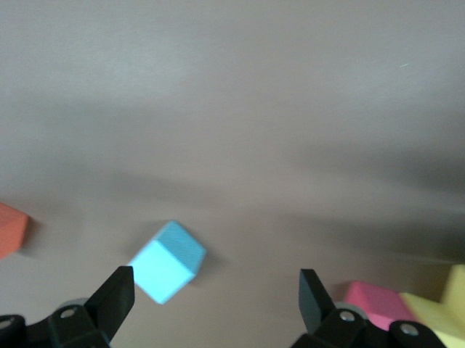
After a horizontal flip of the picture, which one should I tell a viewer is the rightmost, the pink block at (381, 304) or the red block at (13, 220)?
The red block.
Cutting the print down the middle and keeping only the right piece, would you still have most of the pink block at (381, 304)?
Yes.
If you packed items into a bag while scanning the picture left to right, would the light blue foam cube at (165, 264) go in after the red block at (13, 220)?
Yes.
